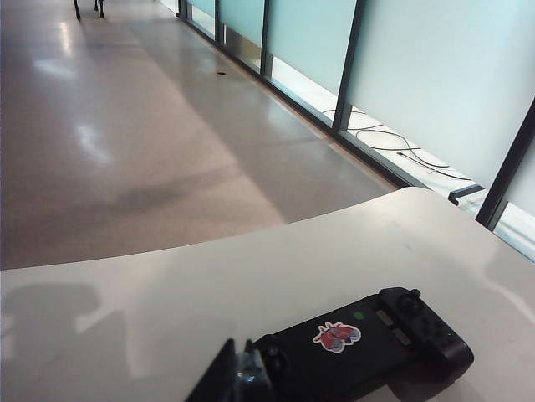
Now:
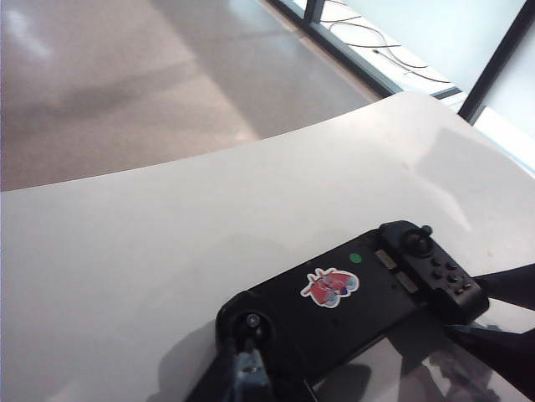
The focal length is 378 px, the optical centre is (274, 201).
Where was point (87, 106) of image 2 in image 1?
[142, 203]
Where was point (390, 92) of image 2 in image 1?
hidden
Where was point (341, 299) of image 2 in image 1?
[345, 346]
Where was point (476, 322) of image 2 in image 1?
[468, 376]
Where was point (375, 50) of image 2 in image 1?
[399, 152]
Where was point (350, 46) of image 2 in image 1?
[375, 149]
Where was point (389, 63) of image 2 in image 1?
[414, 163]
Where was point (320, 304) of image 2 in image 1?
[328, 349]
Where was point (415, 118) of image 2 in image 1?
[418, 208]
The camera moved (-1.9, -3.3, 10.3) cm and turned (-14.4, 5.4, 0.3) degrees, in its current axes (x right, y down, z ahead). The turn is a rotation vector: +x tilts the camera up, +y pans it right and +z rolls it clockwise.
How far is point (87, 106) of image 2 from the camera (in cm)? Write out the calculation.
Match in image 1: (142, 203)
Lens distortion: small
Without the rotation = (142, 203) rotated by (14.4, -5.4, -0.3) degrees = (95, 105)
Disparity in x = 95 − 87 = 8 px, too small to triangulate
Depth by eye ≈ 149.1 cm
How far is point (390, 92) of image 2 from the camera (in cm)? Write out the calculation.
Match in image 1: hidden, so can't triangulate
Depth by eye ≈ 181.9 cm
